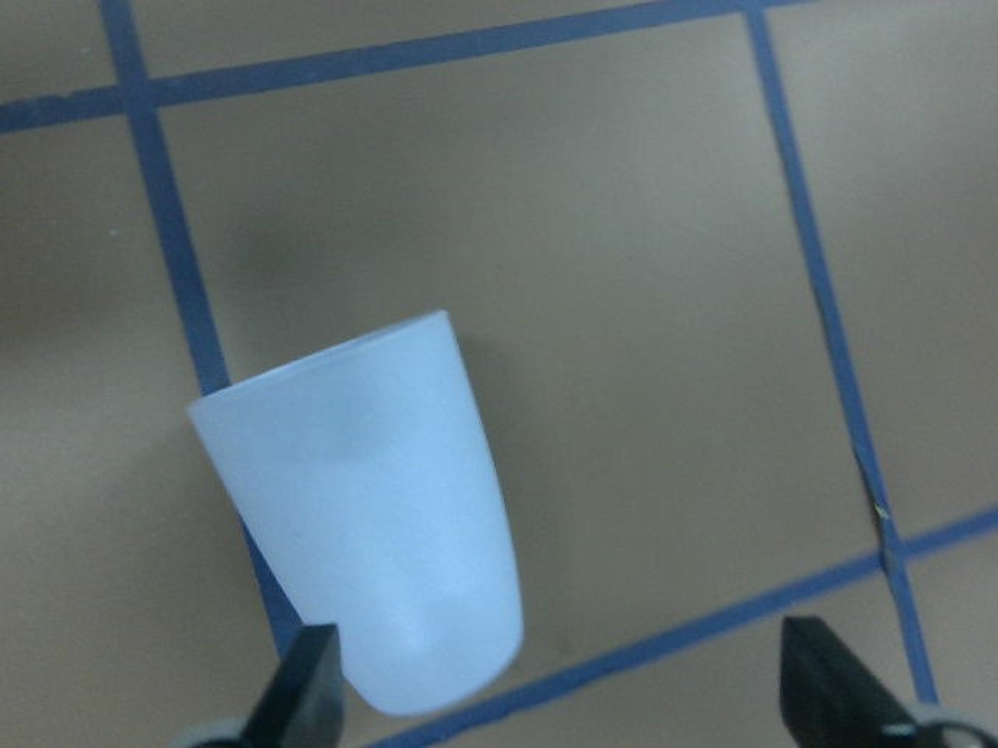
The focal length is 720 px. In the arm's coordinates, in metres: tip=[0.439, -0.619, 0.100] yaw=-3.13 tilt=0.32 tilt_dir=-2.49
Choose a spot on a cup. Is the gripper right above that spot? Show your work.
Cup: at (351, 458)
Where the gripper would land: (495, 586)
Error right in the image ≈ -0.044 m
Error up in the image ≈ 0.040 m
Image right, in the arm's axes = (cos(yaw), sin(yaw)) = (cos(-3.13), sin(-3.13)) = (-1.000, -0.012)
Image up, in the arm's axes = (-sin(yaw), cos(yaw)) = (0.012, -1.000)
Move = error right × image right + error up × image up = -0.044 × (-1.000, -0.012) + 0.040 × (0.012, -1.000) = (0.044, -0.039) m
Goal = tip + move = (0.439, -0.619) + (0.044, -0.039) = (0.483, -0.658) m
Distance to move = √(0.044² + (-0.039)²) = 0.059 m
Lined up (within 0.02 m)? 0.059 ≥ 0.02, so no
